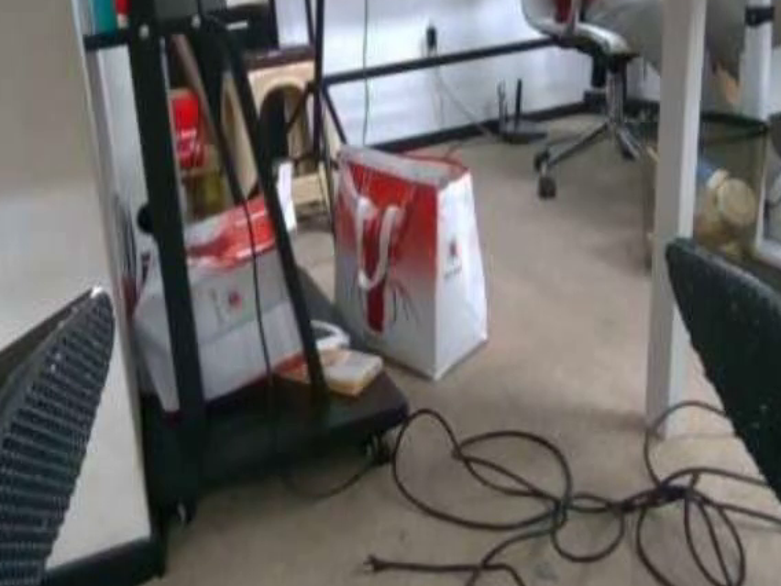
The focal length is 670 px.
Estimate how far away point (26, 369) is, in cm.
8.9
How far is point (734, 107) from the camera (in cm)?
175.3
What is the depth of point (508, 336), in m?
1.428
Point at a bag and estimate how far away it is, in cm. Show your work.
Position in the image: (410, 278)
Endpoints: (336, 264), (481, 259)
Span in the image = √((481 - 336)² + (264 - 259)²) = 145 px
Physical span ≈ 30.5 cm
Depth = focal length · physical span / span in the image = 670 · 30.5 / 145 = 140.9 cm
